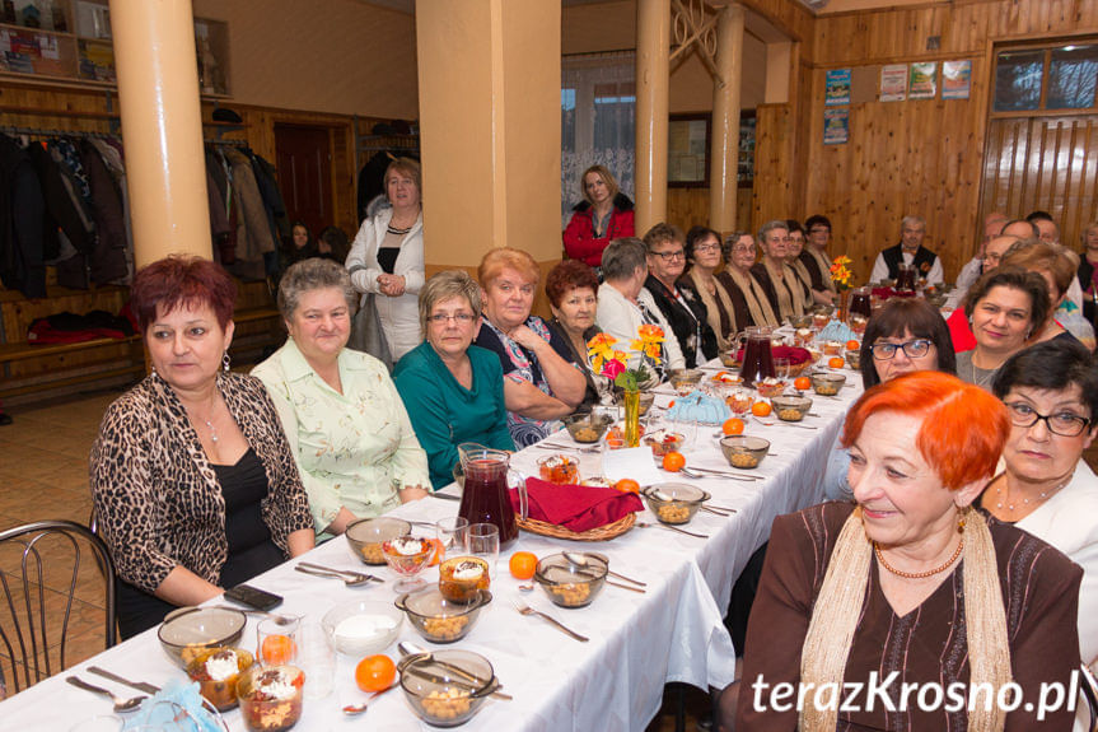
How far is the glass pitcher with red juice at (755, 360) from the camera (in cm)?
302.7
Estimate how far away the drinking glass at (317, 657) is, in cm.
117.2
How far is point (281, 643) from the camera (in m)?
1.173
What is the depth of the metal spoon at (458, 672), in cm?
119.0
